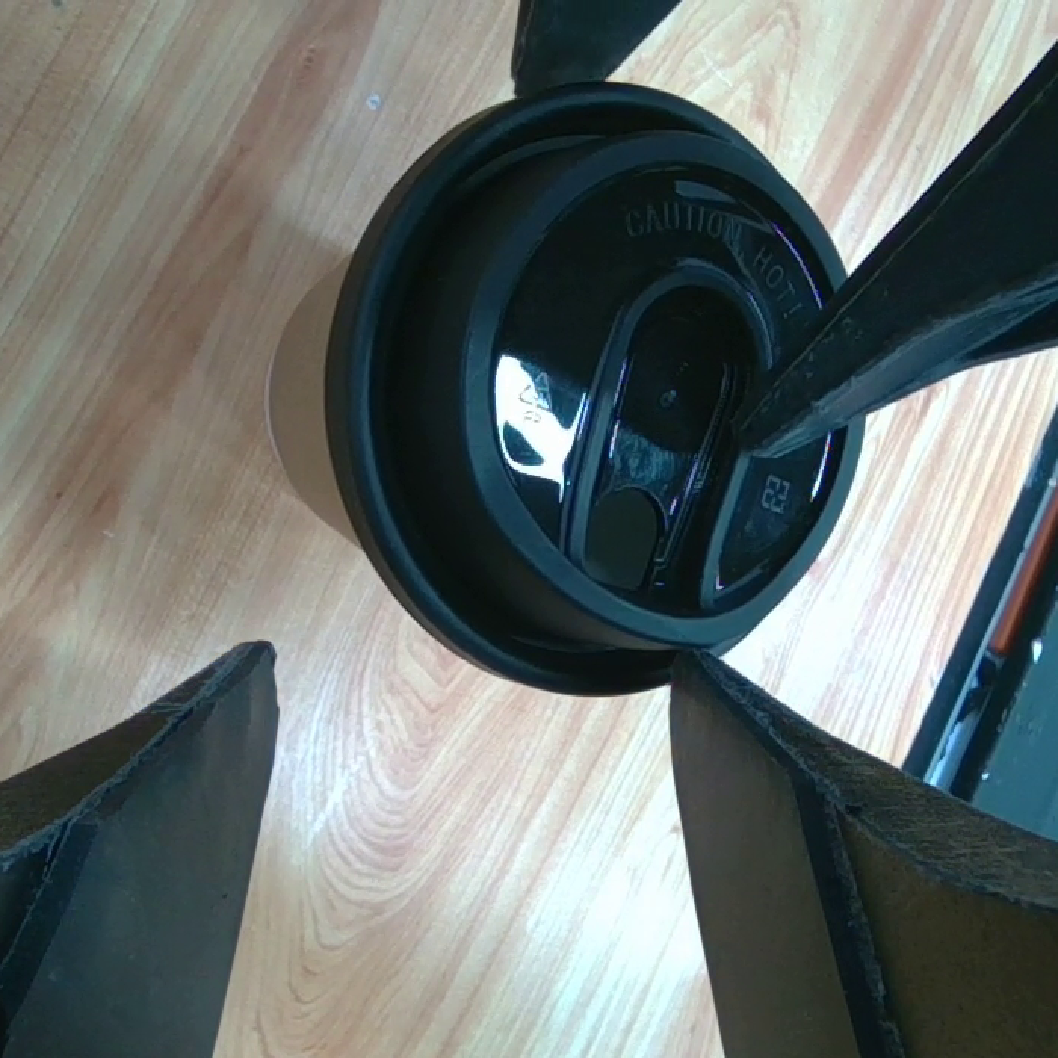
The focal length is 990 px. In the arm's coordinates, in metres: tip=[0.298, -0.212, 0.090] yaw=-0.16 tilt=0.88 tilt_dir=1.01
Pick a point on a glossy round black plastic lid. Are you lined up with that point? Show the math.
Glossy round black plastic lid: pixel (584, 386)
Spot straight below the gripper: (471, 678)
Error right in the image: about 0.004 m
Error up in the image: about 0.043 m
Image right, in the arm's axes = (cos(yaw), sin(yaw)) = (cos(-0.16), sin(-0.16)) = (0.987, -0.159)
Image up, in the arm's axes = (-sin(yaw), cos(yaw)) = (0.159, 0.987)
Move = error right * image right + error up * image up = 0.004 * (0.987, -0.159) + 0.043 * (0.159, 0.987) = (0.011, 0.042) m
New position = tip + move = (0.298, -0.212) + (0.011, 0.042) = (0.309, -0.170) m
Length of the move = sqrt(0.011^2 + 0.042^2) = 0.043 m
Lined up (within 0.02 m)? 0.043 >= 0.02, so no
